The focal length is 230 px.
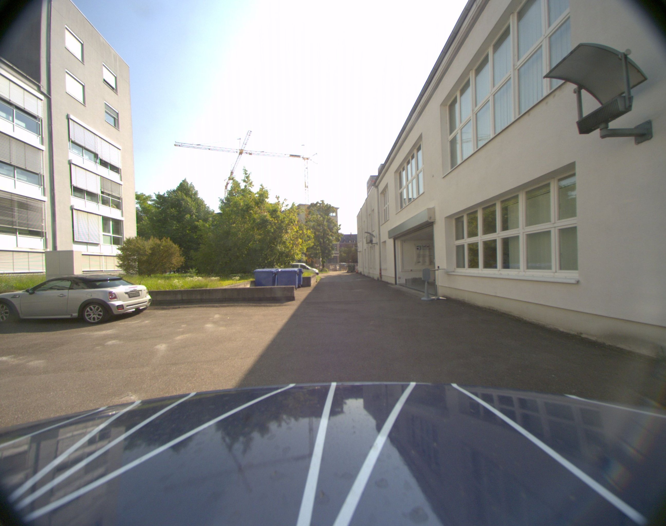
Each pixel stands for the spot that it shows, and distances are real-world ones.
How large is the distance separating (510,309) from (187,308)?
10301mm

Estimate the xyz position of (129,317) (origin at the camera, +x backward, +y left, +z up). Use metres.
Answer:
(-7.98, 6.98, -1.78)

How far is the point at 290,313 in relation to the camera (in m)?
7.99

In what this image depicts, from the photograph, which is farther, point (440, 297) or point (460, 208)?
point (440, 297)

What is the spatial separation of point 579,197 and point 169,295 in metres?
12.0

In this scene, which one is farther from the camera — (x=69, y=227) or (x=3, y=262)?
(x=69, y=227)

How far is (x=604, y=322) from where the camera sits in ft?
12.1

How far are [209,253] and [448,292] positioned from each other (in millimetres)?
16056

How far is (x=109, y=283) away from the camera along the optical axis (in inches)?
285

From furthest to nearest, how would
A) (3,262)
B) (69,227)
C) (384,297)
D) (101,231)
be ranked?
(101,231) → (69,227) → (3,262) → (384,297)

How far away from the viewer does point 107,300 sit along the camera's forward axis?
6705 mm

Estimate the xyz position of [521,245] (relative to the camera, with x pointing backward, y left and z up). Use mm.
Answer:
(-5673, -4550, 489)

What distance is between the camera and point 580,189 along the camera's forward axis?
3.99 m

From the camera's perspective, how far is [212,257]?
16.4m

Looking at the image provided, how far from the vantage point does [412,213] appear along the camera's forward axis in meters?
12.3

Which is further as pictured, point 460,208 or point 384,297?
point 384,297

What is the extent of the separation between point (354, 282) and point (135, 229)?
20813 mm

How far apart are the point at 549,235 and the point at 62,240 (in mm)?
24312

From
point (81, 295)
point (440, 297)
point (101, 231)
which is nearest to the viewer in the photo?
point (81, 295)

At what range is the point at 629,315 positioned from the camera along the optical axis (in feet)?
11.2

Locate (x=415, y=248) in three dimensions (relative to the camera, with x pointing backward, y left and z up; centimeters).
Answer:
(-1602, -556, 116)

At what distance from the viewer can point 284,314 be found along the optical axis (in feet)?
25.6

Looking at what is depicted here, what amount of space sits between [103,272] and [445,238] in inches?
942
